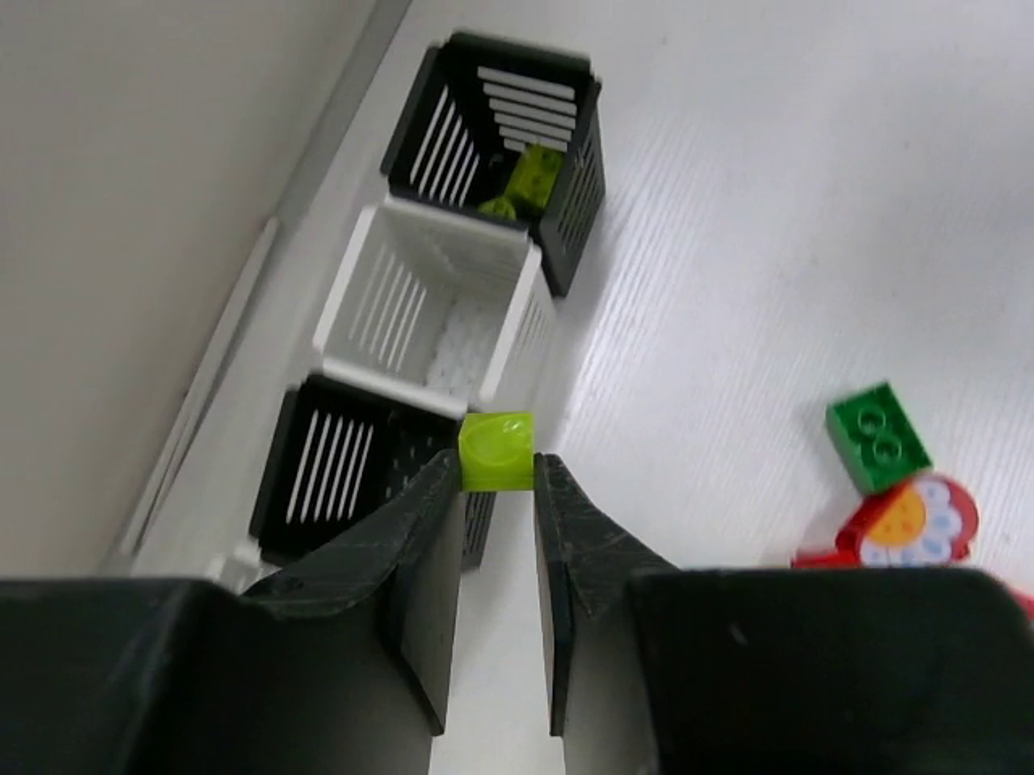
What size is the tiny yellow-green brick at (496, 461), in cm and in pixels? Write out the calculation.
Actual span ≈ 1.7 cm
Opposite edges: (496, 414), (496, 490)
Span in pixels = 490 - 414 = 76 px
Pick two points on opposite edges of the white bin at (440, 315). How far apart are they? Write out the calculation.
Actual span ≈ 8.5 cm
Opposite edges: (411, 404), (473, 219)
Span in pixels = √((473 - 411)² + (404 - 219)²) = 195 px
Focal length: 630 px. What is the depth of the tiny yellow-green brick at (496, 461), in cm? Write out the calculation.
Distance = focal length × actual span / span in pixels = 630 × 1.7 / 76 = 14.1 cm
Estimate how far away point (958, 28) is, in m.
0.357
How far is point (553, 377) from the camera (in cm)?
36.6
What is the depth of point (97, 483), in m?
0.387
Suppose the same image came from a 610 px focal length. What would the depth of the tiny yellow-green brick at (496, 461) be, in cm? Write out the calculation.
Distance = focal length × actual span / span in pixels = 610 × 1.7 / 76 = 13.6 cm
